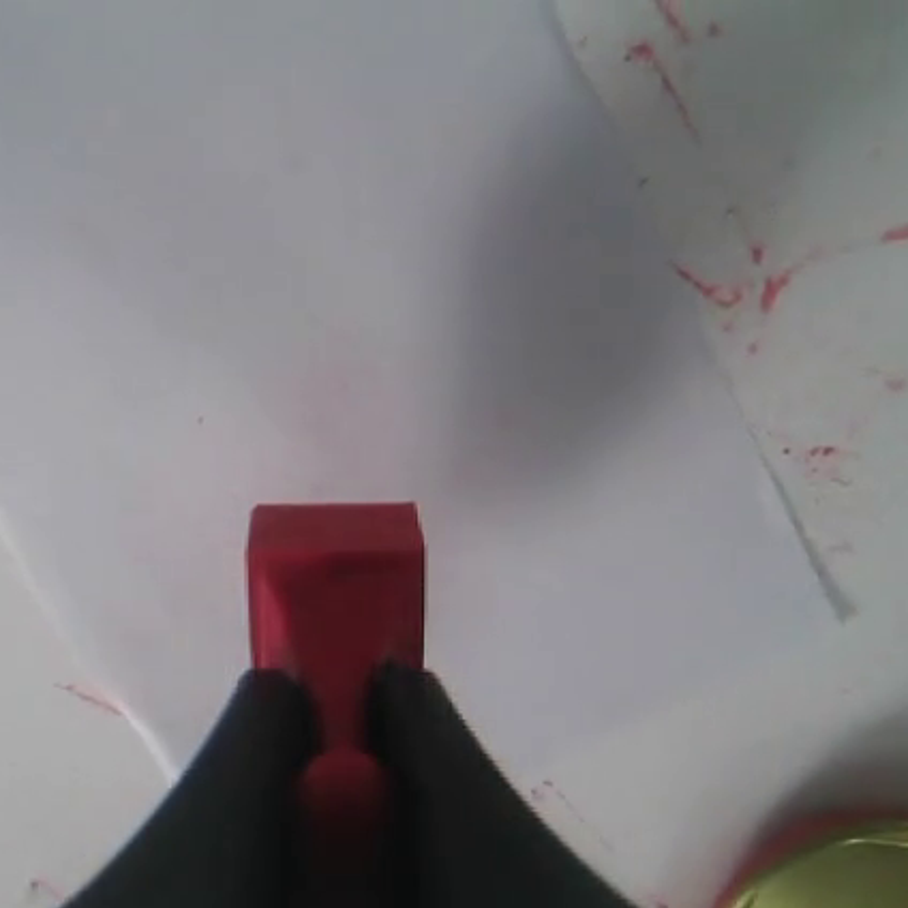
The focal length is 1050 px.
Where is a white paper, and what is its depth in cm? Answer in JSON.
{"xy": [200, 262], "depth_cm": 15.2}
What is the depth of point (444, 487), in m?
0.16
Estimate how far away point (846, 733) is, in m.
0.17
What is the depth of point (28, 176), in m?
0.15
